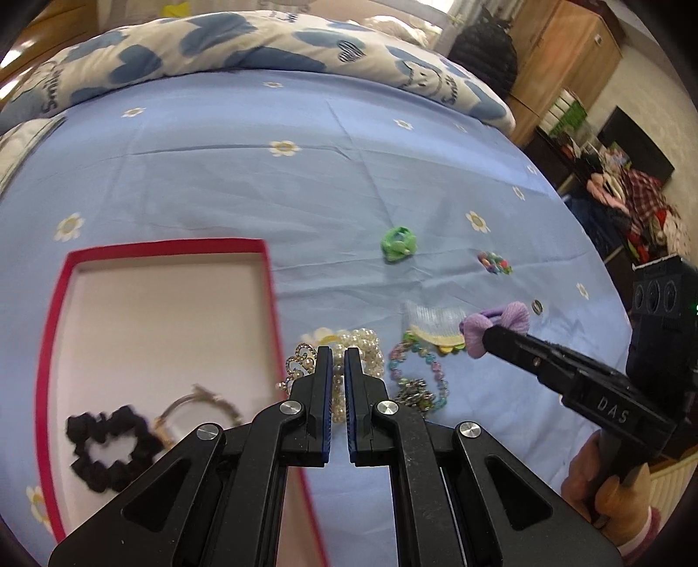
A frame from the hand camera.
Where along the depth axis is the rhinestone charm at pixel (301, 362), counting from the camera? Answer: 13.8 cm.
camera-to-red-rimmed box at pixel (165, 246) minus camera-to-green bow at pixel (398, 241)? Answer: -7.7 cm.
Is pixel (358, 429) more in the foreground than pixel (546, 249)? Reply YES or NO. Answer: YES.
